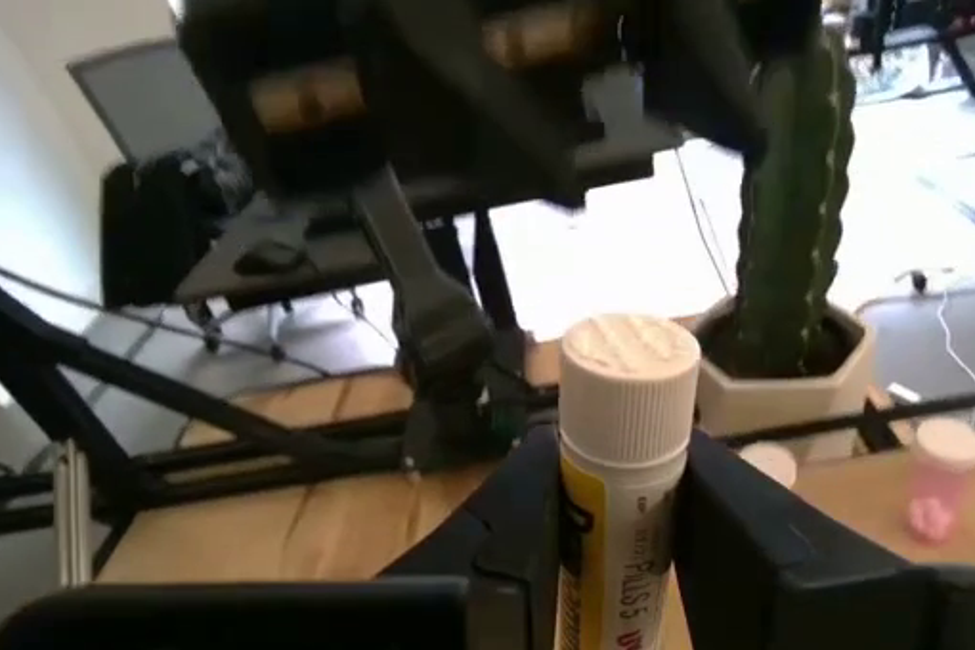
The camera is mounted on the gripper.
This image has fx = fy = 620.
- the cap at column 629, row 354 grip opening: 0.7 inches.
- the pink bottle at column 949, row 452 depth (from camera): 10.7 inches.
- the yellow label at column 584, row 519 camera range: 3.5 inches.
